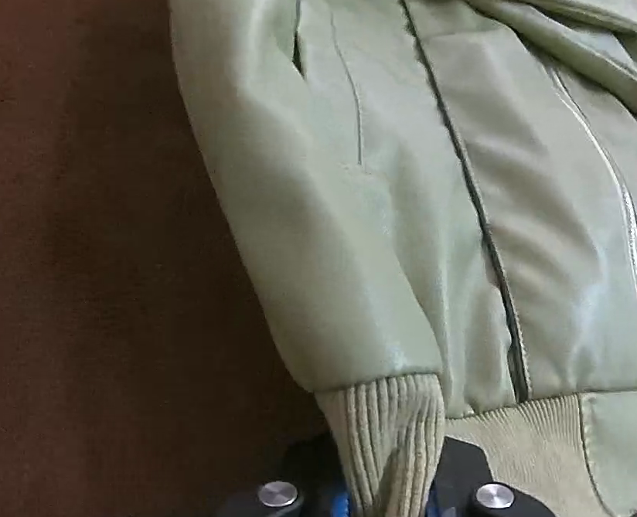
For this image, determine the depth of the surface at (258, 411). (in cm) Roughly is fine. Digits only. 14
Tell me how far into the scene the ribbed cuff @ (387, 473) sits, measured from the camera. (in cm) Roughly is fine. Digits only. 8
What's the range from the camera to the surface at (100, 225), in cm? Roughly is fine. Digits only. 15
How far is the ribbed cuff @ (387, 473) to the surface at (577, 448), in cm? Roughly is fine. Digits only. 11
